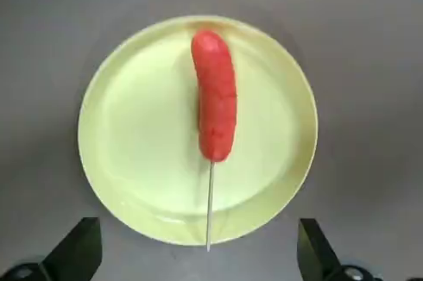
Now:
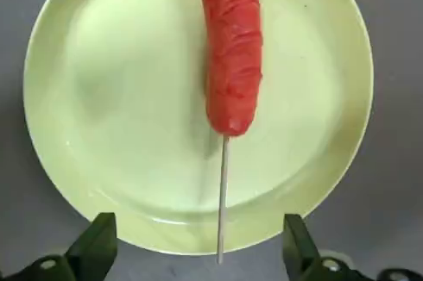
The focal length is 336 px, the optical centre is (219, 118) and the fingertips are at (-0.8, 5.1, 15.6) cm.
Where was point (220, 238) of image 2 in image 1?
[208, 233]
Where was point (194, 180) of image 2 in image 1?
[191, 191]
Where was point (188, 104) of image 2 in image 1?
[186, 139]
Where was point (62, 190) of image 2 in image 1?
[101, 197]
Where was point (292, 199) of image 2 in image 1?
[263, 205]
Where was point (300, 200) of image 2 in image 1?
[269, 205]
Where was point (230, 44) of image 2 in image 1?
[214, 102]
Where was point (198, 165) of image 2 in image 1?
[194, 180]
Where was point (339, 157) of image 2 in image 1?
[296, 175]
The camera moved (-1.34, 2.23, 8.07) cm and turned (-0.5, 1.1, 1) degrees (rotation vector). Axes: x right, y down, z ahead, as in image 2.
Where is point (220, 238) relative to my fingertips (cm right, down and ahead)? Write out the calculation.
Match in image 1: (208, 233)
Lens distortion: small
Corrected for the turn = (208, 233) rotated by (0.5, -1.1, -1) degrees = (204, 230)
Shift in x = 204 − 220 = -16 px
Pixels from centre = 204 − 219 = -15 px
Depth = (focal length × move right − pixels from centre × move ahead) / shift = (336 × (-1.34) − (-15) × 8.07) / (-16) = (-450.24 − (-121.05)) / (-16) = -329.19 / (-16) = 20.6 cm
Right of the camera = (x − centre x) × depth / focal length = (220 − 219) × 20.6 / 336 = 0.1 cm
Down from the camera = (y − centre y) × depth / focal length = (238 − 118) × 20.6 / 336 = 7.4 cm
Offset = (right, down, depth) − fingertips = (0.1, 7.4, 20.6) − (-0.8, 5.1, 15.6) = (0.9, 2.3, 5.0) cm
If I closed now, would that point be between the fingertips? no
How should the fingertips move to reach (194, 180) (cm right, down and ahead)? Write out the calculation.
Match in image 1: (191, 191)
Lens distortion: small
Corrected for the turn = (191, 191) rotated by (0.5, -1.1, -1) degrees = (186, 189)
Shift in y = 189 − 180 = 9 px, too small to triangulate
Depth by eye ≈ 20.4 cm
Right of the camera = (x − centre x) × depth / focal length = (194 − 219) × 20.4 / 336 = -1.5 cm
Down from the camera = (y − centre y) × depth / focal length = (180 − 118) × 20.4 / 336 = 3.8 cm
Offset = (right, down, depth) − fingertips = (-1.5, 3.8, 20.4) − (-0.8, 5.1, 15.6) = (-0.7, -1.3, 4.8) cm
If I closed now, would that point be between the fingertips? no
